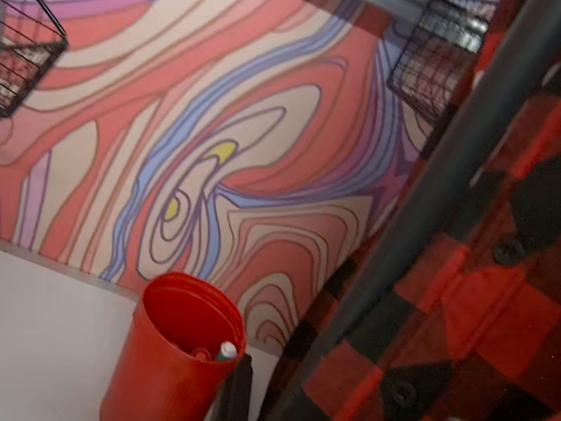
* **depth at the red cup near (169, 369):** 33.7 centimetres
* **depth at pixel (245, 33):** 48.2 centimetres
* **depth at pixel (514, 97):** 20.9 centimetres
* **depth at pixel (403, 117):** 54.1 centimetres
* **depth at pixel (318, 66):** 50.8 centimetres
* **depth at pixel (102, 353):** 46.6 centimetres
